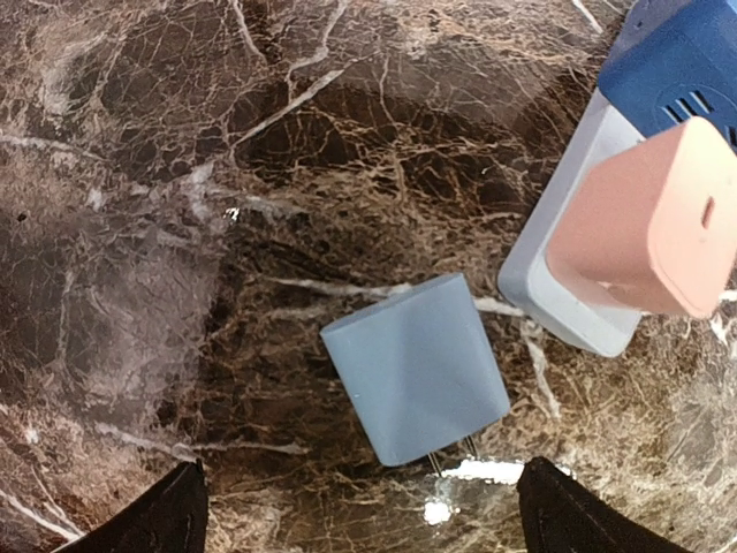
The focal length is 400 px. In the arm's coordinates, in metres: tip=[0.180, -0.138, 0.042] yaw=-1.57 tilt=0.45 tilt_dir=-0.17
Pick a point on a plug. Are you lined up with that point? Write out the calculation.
Plug: pixel (412, 356)
Spot straight below the gripper: (359, 442)
Offset right in the image ≈ 0.013 m
Offset up in the image ≈ 0.034 m
Image right, in the arm's axes = (cos(yaw), sin(yaw)) = (cos(-1.57), sin(-1.57)) = (0.001, -1.000)
Image up, in the arm's axes = (-sin(yaw), cos(yaw)) = (1.000, 0.001)
Move = offset right × image right + offset up × image up = 0.013 × (0.001, -1.000) + 0.034 × (1.000, 0.001) = (0.034, -0.013) m
New position = tip + move = (0.180, -0.138) + (0.034, -0.013) = (0.214, -0.151) m
Length of the move = √(0.034² + (-0.013)²) = 0.036 m
Lined up (within 0.02 m)? 0.036 ≥ 0.02, so no
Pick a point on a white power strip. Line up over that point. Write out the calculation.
White power strip: pixel (602, 331)
Spot straight below the gripper: (359, 442)
Offset right in the image ≈ 0.071 m
Offset up in the image ≈ 0.037 m
Image right, in the arm's axes = (cos(yaw), sin(yaw)) = (cos(-1.57), sin(-1.57)) = (0.001, -1.000)
Image up, in the arm's axes = (-sin(yaw), cos(yaw)) = (1.000, 0.001)
Move = offset right × image right + offset up × image up = 0.071 × (0.001, -1.000) + 0.037 × (1.000, 0.001) = (0.037, -0.071) m
New position = tip + move = (0.180, -0.138) + (0.037, -0.071) = (0.217, -0.209) m
Length of the move = √(0.037² + (-0.071)²) = 0.080 m
Already lined up (within 0.02 m)? 0.080 ≥ 0.02, so no
